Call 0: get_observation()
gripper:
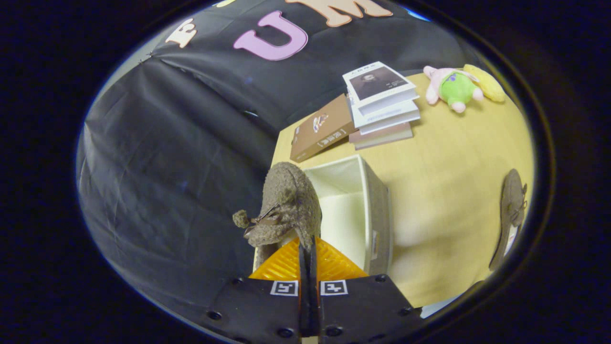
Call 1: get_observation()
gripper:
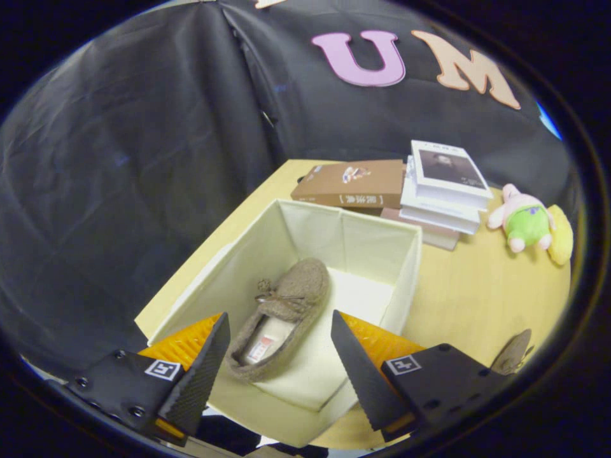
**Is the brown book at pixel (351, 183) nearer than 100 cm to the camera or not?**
Yes.

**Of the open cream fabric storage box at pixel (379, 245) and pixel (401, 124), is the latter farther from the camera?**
Yes.

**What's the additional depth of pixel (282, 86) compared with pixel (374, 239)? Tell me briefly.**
Just about 41.2 cm.

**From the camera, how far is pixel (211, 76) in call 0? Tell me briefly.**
55.0 cm from the camera.

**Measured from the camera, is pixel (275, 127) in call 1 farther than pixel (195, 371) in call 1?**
Yes.

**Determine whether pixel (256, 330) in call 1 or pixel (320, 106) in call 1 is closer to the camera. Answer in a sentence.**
The closer one is pixel (256, 330) in call 1.

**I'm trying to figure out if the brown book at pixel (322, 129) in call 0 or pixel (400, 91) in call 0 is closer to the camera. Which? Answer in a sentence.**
Pixel (400, 91) in call 0 is closest.

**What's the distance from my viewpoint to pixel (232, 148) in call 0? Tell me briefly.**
70.2 cm from the camera.

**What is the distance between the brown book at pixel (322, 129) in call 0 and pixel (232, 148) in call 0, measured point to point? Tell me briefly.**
Straight line: 48.5 cm.

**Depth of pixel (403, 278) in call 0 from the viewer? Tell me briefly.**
Looks like 20.7 cm.

